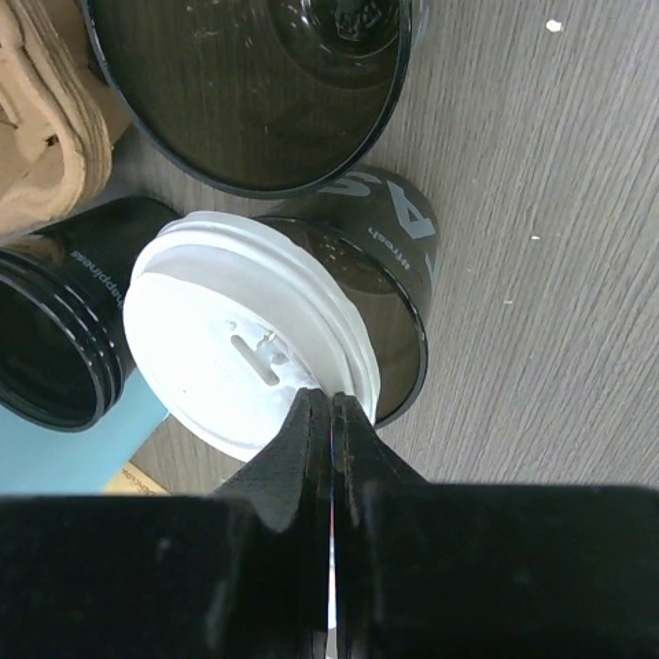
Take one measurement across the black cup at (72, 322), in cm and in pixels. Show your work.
Actual size ≈ 8.2 cm
Edge pixels: (42, 230), (103, 412)
Apparent size = √((103 − 42)² + (412 − 230)²) = 192 px
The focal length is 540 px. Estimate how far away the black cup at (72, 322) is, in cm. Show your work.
Depth = focal length × actual size / apparent size = 540 × 8.2 / 192 = 23.1 cm
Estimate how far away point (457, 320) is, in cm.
26.8
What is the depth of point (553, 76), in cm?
19.4
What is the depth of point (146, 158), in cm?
27.6
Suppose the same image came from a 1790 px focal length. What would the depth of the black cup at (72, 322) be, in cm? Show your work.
Depth = focal length × actual size / apparent size = 1790 × 8.2 / 192 = 76.4 cm
